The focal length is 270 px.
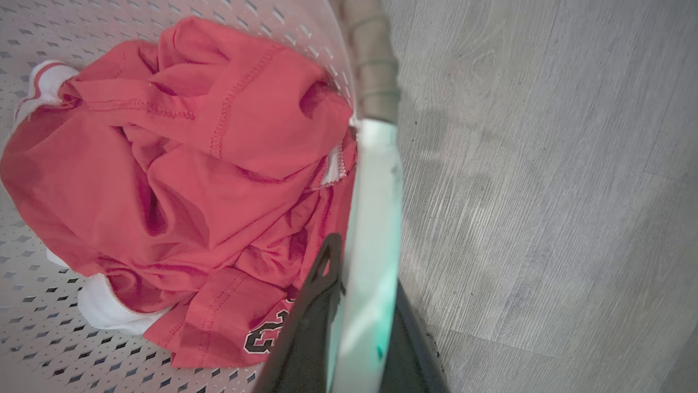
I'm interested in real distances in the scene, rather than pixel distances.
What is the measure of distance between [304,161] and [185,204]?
0.07 m

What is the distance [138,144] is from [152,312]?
10.5 cm

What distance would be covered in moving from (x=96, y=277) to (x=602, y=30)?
62.9cm

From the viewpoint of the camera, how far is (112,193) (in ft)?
0.47

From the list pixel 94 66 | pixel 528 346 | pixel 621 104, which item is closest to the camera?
pixel 94 66

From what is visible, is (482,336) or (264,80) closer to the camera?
(264,80)

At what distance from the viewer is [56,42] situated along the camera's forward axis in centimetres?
16.0

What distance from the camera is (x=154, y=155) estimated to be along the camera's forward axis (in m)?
0.15

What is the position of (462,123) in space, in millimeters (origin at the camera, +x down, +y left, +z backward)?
(-108, -169, -403)

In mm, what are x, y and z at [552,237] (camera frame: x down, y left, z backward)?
(63, -314, -411)

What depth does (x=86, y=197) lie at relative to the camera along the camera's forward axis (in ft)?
0.48

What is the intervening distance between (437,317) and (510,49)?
42.1 centimetres

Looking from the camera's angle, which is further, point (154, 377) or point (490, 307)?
point (490, 307)

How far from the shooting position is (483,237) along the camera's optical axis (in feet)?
1.39

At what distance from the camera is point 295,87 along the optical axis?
0.414ft

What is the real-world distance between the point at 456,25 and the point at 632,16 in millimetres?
252

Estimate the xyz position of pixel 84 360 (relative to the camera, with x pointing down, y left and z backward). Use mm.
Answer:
(99, 159, -153)

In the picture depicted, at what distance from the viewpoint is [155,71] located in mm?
154

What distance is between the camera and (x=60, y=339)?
6.17 inches

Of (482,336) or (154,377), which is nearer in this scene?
(154,377)

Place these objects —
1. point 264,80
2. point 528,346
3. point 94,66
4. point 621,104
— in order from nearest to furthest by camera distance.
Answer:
point 264,80 → point 94,66 → point 621,104 → point 528,346

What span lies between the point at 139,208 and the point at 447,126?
0.39 m

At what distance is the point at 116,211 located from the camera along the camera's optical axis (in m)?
0.14
